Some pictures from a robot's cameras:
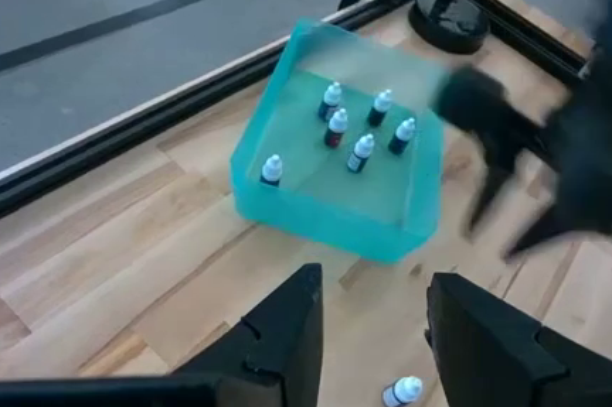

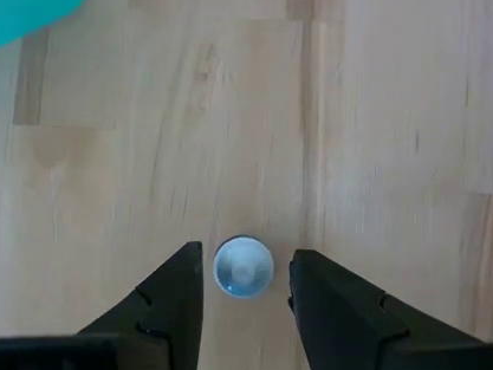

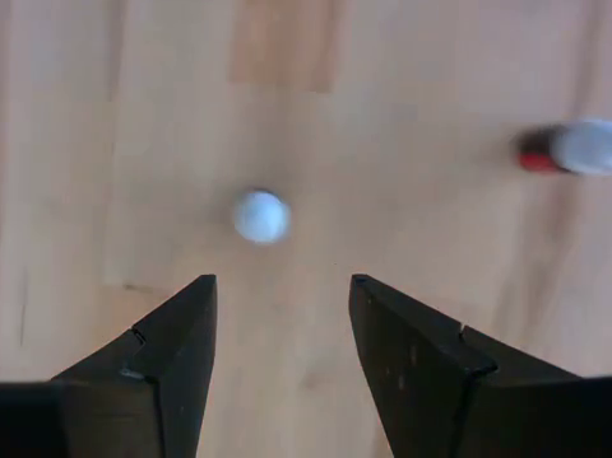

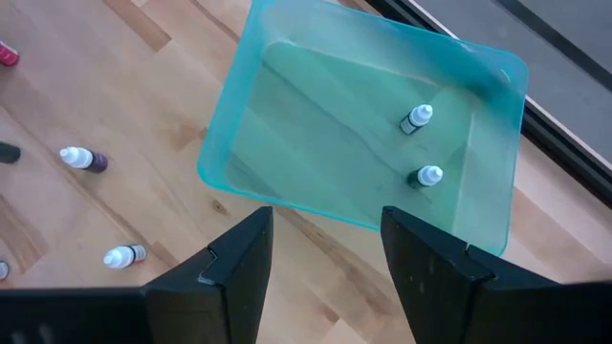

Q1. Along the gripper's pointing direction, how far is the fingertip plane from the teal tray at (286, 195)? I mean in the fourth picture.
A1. 18.4cm forward.

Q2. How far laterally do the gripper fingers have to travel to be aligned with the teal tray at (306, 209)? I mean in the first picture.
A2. Maybe 3.8cm to the left.

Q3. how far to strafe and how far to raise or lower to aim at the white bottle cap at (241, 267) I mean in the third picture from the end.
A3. 0.3cm to the left and 0.1cm down.

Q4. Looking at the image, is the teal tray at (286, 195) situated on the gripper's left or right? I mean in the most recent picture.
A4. Should be left.

